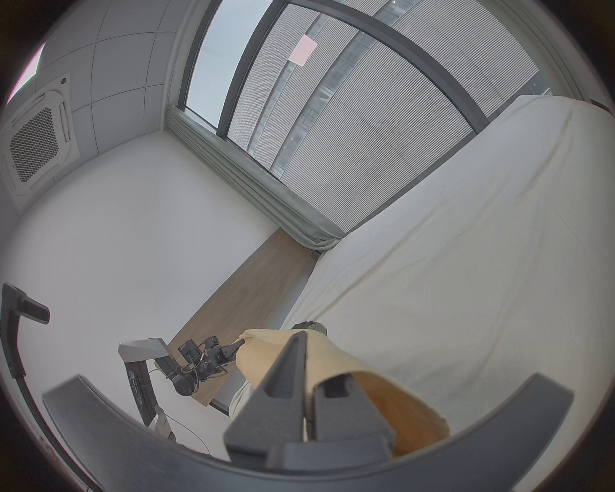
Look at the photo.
the spot at (387, 267) or the spot at (398, 337) farther away: The spot at (387, 267).
depth to the spot at (353, 176): 1150 mm.
line length the spot at (206, 366) to the spot at (398, 337): 540 mm.
